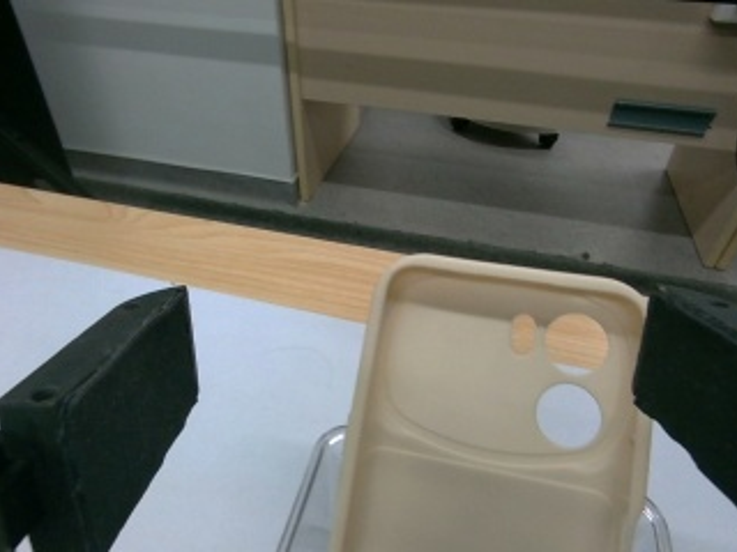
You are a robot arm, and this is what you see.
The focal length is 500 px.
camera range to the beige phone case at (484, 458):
14.5 centimetres
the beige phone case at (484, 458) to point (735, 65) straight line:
124.6 centimetres
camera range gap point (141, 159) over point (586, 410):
145.8 centimetres
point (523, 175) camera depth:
171.7 centimetres
